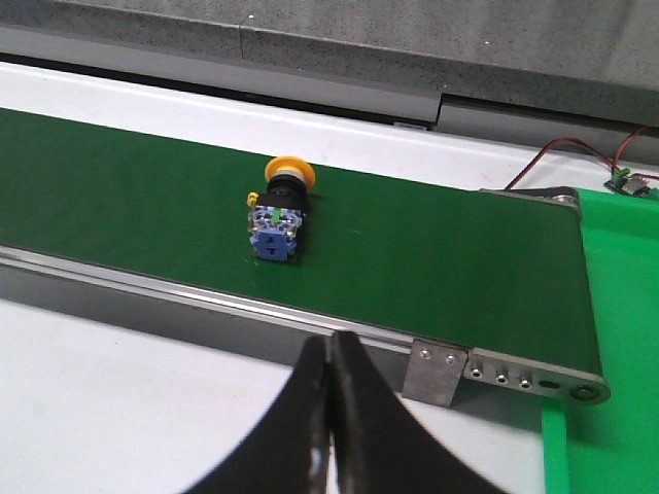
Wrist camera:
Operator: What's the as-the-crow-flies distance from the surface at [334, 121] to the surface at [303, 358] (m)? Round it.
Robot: around 0.52 metres
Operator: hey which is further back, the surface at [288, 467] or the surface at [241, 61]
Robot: the surface at [241, 61]
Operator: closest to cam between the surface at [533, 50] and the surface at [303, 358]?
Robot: the surface at [303, 358]
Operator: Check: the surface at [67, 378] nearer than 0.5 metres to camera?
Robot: yes
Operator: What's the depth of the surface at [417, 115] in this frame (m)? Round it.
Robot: around 0.59 metres
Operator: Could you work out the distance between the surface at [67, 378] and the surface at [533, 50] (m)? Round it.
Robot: around 0.52 metres
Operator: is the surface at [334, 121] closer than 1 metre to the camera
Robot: yes
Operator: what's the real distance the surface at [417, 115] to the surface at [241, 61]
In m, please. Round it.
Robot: around 0.21 metres
